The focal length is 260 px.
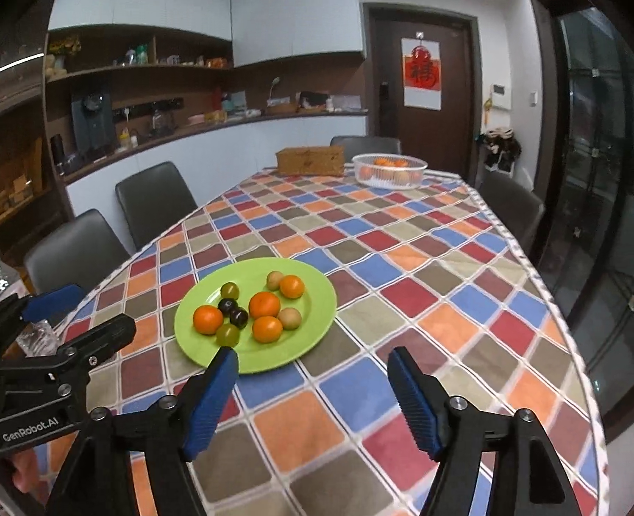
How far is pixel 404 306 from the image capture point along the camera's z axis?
1.120ft

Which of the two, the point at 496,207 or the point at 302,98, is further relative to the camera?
the point at 302,98

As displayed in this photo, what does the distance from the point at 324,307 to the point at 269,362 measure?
10.3 cm

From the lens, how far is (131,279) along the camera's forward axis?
0.44 meters

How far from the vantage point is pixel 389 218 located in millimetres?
595

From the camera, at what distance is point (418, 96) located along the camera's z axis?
185.5 cm

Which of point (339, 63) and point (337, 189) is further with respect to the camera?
point (339, 63)

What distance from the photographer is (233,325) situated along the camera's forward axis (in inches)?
11.44

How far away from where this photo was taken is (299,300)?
0.35 m

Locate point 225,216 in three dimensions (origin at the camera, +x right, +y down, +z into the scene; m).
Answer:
(-0.244, -0.113, 0.664)

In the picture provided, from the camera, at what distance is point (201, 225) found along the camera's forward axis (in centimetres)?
62.6

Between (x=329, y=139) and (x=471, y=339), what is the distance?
186.6 centimetres

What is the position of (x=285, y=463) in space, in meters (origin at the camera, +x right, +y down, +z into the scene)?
(-0.027, 0.177, 0.175)

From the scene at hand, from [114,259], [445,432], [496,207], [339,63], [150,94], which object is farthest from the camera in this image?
[339,63]

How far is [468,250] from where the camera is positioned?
46.5 cm

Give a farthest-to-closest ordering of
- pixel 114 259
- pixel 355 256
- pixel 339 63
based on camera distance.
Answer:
pixel 339 63 > pixel 114 259 > pixel 355 256

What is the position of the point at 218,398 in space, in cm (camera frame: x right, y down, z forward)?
(-3.9, 5.4, 8.6)

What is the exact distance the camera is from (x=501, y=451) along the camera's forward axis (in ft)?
0.17

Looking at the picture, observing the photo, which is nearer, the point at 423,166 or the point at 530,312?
the point at 530,312

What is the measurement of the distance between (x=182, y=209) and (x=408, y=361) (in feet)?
4.07

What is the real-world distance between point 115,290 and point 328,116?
5.982 ft

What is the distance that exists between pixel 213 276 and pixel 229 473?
29.2 cm

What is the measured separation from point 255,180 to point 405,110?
174.2 cm
